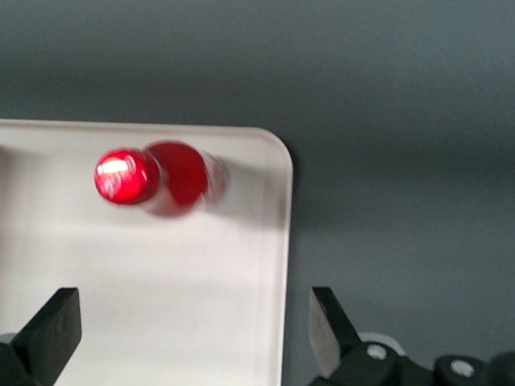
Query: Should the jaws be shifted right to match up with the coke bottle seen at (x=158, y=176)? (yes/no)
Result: No.
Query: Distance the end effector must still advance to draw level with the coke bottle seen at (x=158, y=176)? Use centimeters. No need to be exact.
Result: Approximately 5 cm.
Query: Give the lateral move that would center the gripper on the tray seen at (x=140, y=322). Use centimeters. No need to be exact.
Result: 6 cm left, roughly.
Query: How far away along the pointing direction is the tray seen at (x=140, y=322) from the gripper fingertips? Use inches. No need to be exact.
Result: The tray seen at (x=140, y=322): 8 in.
